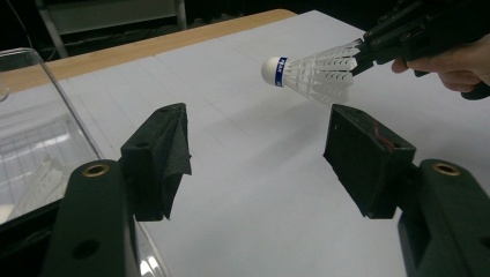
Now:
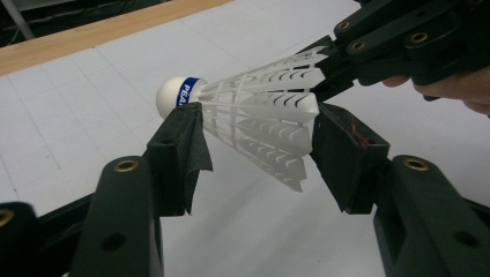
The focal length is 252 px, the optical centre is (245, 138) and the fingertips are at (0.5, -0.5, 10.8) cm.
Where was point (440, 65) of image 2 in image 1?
[418, 49]
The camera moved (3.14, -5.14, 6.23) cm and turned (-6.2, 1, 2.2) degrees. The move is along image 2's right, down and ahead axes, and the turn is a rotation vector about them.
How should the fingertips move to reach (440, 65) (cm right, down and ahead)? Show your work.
Same point in image 1: (418, 49)
Lens distortion: small
Corrected for the turn = (418, 49) rotated by (6.2, -1, -2.2) degrees = (415, 11)
Shift in y = 11 − 65 = -54 px
Pixels from centre = 11 − 138 = -127 px
Depth = (focal length × move down − pixels from centre × move ahead) / shift = (252 × (-5.14) − (-127) × 6.23) / (-54) = (-1295.28 − (-791.21)) / (-54) = -504.07 / (-54) = 9.3 cm
Right of the camera = (x − centre x) × depth / focal length = (440 − 245) × 9.3 / 252 = 7.2 cm
Down from the camera = (y − centre y) × depth / focal length = (65 − 138) × 9.3 / 252 = -2.7 cm
Offset = (right, down, depth) − fingertips = (7.2, -2.7, 9.3) − (0.5, -0.5, 10.8) = (6.7, -2.2, -1.5) cm
Between the fingers? no
